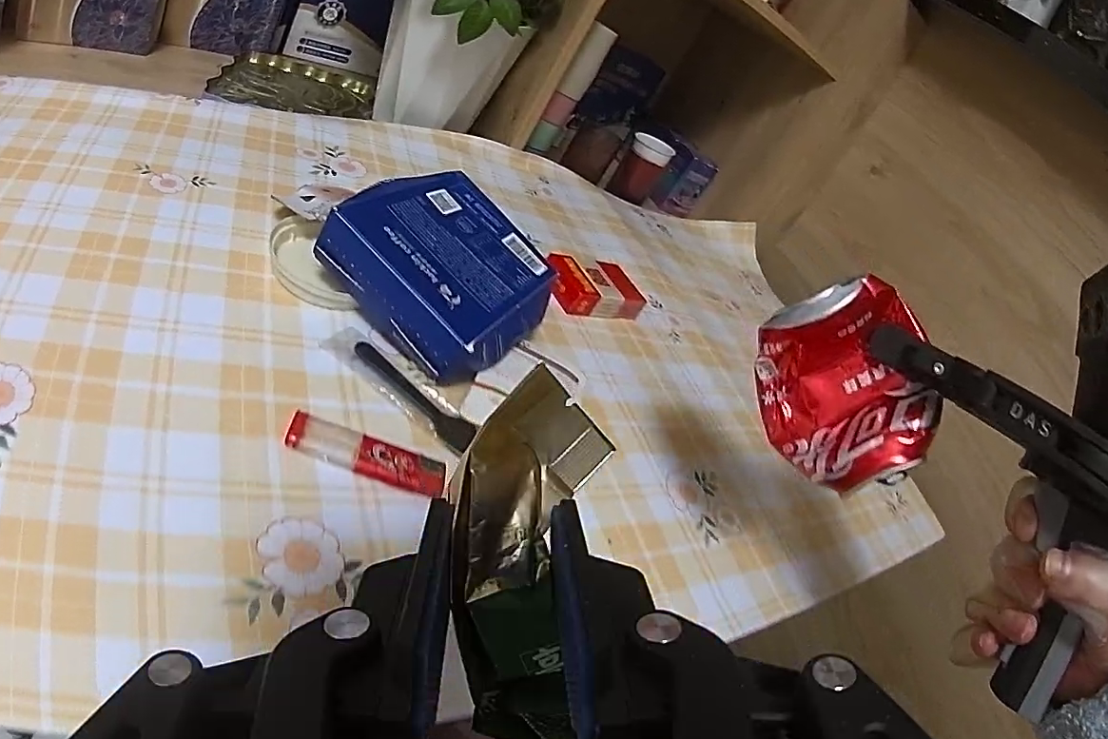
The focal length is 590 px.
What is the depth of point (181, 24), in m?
0.61
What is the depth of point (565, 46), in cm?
59.5
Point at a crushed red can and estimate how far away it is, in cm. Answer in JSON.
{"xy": [844, 416], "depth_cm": 24.9}
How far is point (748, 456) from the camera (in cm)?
46.4
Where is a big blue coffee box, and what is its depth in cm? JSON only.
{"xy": [432, 262], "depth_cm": 34.9}
